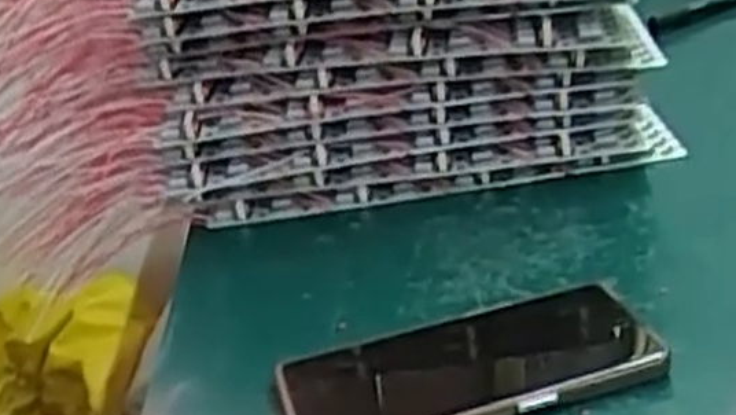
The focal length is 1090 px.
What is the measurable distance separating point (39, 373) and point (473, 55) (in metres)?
0.99

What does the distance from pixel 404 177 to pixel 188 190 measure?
12.9 cm

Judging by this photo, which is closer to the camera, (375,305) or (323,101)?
(375,305)

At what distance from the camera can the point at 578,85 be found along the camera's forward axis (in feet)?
2.04

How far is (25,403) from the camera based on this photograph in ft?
4.79

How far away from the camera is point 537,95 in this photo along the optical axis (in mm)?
629

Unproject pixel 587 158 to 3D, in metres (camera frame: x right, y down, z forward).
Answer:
(0.130, -0.029, 0.646)

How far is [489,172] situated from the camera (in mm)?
652

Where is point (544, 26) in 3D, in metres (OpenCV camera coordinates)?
(0.100, -0.103, 0.615)

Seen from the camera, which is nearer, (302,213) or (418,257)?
(418,257)

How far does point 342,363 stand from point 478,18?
26.6 centimetres

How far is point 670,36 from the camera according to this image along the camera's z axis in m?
0.81

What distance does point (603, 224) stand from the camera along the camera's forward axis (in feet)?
1.95

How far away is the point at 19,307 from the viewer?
1.45 metres

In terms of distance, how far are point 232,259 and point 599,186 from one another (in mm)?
226

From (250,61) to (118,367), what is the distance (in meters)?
0.78

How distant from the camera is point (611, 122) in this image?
63.9 centimetres

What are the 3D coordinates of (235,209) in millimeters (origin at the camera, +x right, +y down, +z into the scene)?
(-80, 1, 671)

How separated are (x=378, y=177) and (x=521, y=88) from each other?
4.00 inches

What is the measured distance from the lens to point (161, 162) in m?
0.66
